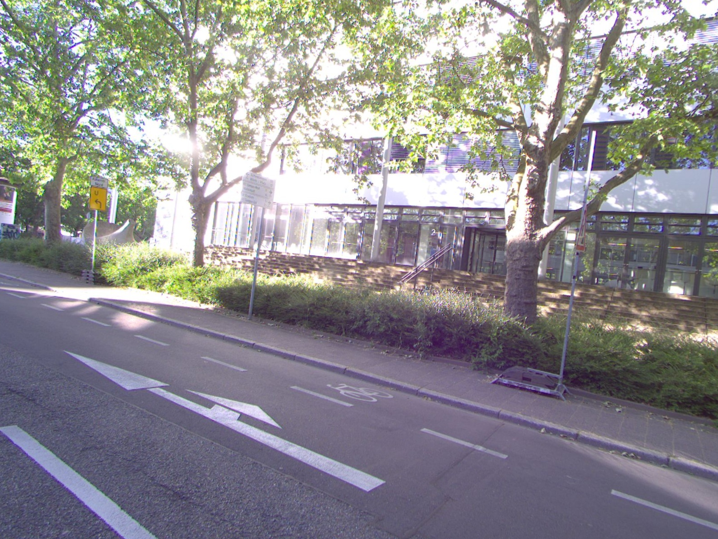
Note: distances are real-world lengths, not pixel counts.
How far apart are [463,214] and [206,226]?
12.9 meters

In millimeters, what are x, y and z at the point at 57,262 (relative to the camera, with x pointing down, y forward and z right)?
(-235, 18005, -11654)

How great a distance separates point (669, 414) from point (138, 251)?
55.1 feet

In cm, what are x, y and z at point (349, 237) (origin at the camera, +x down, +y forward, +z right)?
(-210, 3069, -65)

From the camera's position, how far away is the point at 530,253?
8384 millimetres

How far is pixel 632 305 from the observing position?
13400 mm

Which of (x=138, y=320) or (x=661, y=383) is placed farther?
(x=138, y=320)

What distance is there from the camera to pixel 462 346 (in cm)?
863

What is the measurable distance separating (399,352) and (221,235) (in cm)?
2776

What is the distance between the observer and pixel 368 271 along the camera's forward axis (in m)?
19.1

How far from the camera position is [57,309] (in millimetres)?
10306

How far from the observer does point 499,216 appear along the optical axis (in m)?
26.1

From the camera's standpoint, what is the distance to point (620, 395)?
6880 millimetres

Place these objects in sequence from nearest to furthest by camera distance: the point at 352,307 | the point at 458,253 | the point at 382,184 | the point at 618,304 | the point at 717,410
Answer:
the point at 717,410 → the point at 352,307 → the point at 618,304 → the point at 382,184 → the point at 458,253

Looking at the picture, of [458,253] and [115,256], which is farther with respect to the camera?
[458,253]

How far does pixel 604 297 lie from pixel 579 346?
25.1 feet

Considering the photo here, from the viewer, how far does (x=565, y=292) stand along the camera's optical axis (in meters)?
14.9

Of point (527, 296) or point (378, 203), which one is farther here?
point (378, 203)

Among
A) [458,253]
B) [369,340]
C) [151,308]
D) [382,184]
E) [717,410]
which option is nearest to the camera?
[717,410]

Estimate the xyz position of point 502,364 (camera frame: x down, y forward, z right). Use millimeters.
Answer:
(1663, 7936, 2615)

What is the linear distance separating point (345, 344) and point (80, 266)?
1222 centimetres

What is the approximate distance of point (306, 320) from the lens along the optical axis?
1092 centimetres

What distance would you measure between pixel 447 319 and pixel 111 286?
12.1m
